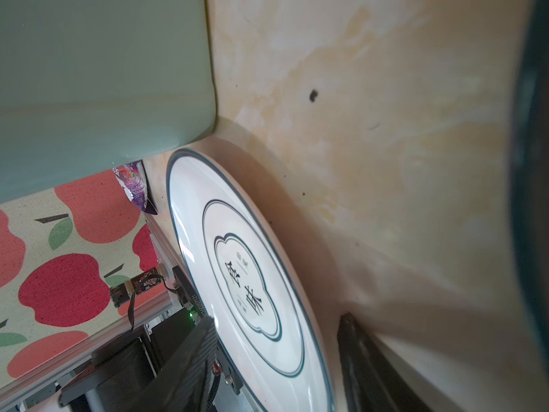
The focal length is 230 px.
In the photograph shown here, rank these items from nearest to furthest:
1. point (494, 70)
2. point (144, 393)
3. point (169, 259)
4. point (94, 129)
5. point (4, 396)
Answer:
point (494, 70)
point (144, 393)
point (94, 129)
point (169, 259)
point (4, 396)

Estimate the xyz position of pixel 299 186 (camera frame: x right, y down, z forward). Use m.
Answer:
(0.010, -0.007, 0.091)

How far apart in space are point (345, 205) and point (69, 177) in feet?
0.356

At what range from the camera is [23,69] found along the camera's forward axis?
6.8 cm

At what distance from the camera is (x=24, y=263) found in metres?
0.444

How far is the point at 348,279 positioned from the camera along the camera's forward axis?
87mm

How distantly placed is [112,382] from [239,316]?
189 mm

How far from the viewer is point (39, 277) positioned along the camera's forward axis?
0.469 m

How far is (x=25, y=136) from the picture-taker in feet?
0.242

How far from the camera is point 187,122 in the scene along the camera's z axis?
0.112 metres

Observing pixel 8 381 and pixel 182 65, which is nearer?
pixel 182 65

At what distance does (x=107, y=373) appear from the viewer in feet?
0.854

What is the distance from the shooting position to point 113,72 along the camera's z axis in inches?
3.27

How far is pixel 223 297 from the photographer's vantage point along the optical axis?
20.8cm

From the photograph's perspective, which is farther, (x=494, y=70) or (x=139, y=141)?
(x=139, y=141)

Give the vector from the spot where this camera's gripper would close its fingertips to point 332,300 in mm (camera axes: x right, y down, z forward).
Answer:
(25, -9, 3)

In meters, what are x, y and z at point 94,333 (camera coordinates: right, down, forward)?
(-0.451, 0.298, 0.592)

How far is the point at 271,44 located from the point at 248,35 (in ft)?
0.046

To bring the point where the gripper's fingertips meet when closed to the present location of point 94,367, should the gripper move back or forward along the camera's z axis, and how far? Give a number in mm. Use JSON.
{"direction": "forward", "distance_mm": 174}

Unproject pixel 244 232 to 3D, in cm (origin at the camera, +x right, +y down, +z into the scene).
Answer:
(-1.7, 1.4, 13.1)

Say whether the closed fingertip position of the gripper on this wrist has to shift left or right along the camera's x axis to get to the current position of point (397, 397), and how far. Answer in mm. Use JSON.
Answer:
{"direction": "right", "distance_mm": 30}

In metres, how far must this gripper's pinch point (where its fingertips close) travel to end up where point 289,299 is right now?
0.020

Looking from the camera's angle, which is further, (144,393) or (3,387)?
(3,387)

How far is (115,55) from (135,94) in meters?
0.013

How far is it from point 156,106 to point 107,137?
0.022 m

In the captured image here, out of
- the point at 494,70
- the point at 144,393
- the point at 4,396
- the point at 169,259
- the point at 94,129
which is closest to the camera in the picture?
the point at 494,70

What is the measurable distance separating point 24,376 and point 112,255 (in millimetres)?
288
